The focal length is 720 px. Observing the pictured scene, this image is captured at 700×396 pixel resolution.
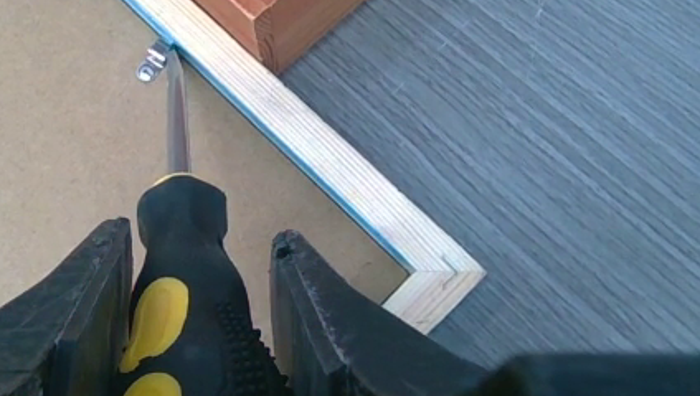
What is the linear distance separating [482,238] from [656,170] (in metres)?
0.060

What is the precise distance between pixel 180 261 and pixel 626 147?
173 millimetres

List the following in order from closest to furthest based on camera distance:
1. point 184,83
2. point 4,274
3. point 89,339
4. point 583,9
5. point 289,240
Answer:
1. point 89,339
2. point 289,240
3. point 4,274
4. point 184,83
5. point 583,9

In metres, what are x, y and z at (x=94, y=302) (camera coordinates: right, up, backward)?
(-0.037, -0.015, -0.099)

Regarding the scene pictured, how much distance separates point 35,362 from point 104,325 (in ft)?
0.100

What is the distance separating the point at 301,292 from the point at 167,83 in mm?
155

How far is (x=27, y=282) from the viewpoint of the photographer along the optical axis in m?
0.222

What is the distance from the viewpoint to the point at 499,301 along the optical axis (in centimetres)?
23.7

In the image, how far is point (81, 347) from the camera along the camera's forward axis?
0.089 metres

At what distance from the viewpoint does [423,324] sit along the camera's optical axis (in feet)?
0.709

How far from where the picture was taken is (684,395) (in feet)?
0.121

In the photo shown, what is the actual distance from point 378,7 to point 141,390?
0.189 m

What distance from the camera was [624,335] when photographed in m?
0.236

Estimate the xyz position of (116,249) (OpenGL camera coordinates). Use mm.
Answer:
(-43, -10, -127)

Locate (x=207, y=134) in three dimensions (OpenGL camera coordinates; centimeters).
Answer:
(-4.9, 2.2, -23.9)

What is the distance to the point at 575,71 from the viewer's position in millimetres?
258

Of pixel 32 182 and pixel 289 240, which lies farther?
pixel 32 182

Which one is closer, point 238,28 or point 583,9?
point 238,28

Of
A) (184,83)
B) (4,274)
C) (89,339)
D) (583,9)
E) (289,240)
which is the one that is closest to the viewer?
(89,339)

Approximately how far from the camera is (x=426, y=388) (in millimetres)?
73

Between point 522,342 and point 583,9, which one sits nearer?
point 522,342

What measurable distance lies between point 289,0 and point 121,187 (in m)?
0.083

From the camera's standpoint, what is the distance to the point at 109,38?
246 mm
